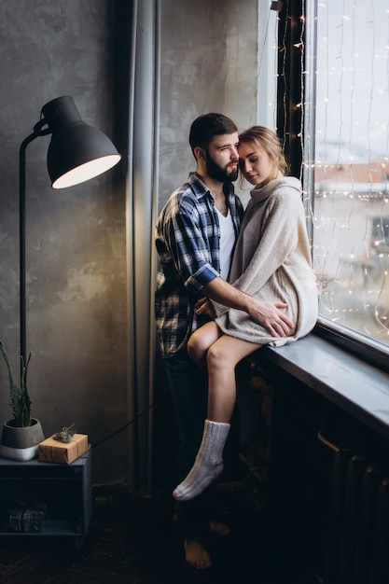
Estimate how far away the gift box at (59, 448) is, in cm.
259.8
